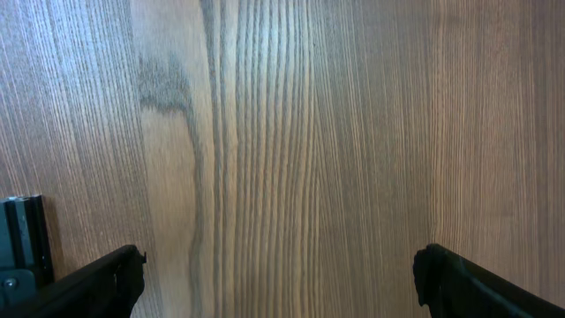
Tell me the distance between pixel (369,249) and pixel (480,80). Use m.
approx 0.207 m
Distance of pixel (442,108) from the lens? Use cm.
28.7 cm.
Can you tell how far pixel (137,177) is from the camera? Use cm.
It's roughly 24.5 cm from the lens.
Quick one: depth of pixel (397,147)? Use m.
Approximately 0.283 m.
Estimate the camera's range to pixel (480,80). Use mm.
Estimated at 292 mm.
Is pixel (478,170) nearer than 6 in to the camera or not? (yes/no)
no
